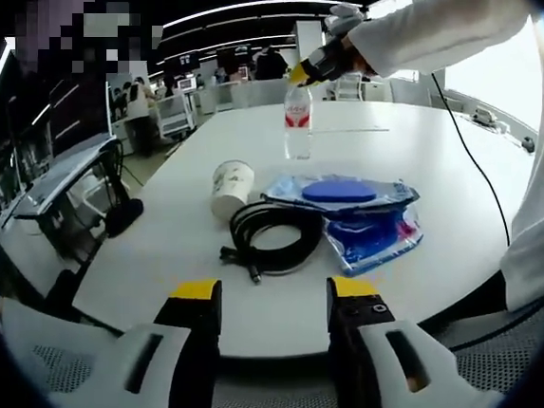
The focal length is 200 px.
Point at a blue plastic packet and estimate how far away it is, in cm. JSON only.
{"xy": [368, 241], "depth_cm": 22.3}
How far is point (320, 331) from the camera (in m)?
0.151
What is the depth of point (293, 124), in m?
0.362
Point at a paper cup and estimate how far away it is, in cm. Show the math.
Pixel: (234, 176)
Endpoints: (213, 189), (250, 192)
Apparent size = √((250 - 213)² + (192 - 189)²) = 37 px
True size ≈ 5.4 cm
Distance from the camera = focal length · true size / apparent size = 200 · 5.4 / 37 = 29.2 cm
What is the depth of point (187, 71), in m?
2.743
